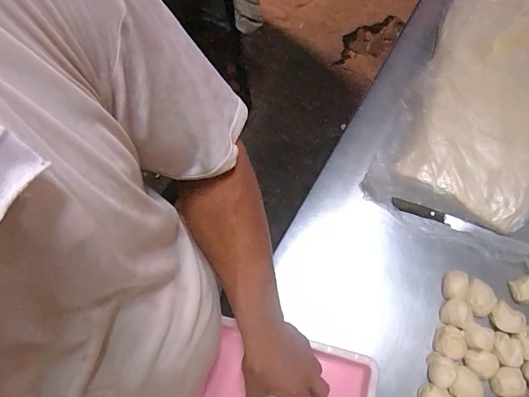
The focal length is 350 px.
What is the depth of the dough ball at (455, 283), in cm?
56.1
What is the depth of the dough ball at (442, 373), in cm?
51.2
